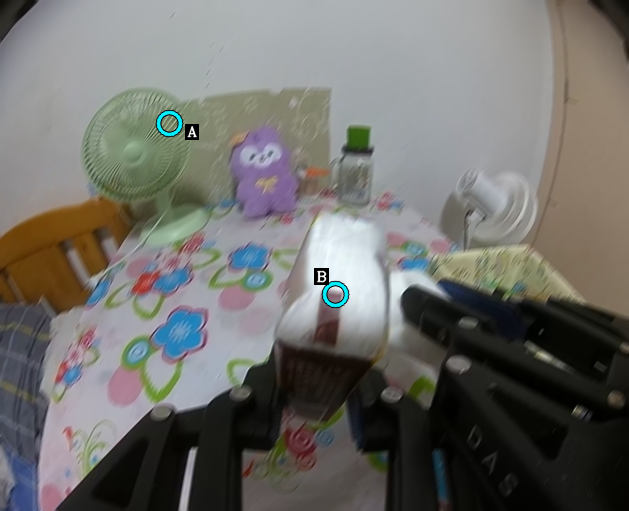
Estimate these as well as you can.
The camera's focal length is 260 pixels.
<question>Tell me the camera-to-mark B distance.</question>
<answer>I'd estimate 2 inches.</answer>
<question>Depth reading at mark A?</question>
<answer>Roughly 14 inches from the viewpoint.</answer>
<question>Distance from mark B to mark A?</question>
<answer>Roughly 18 inches.</answer>
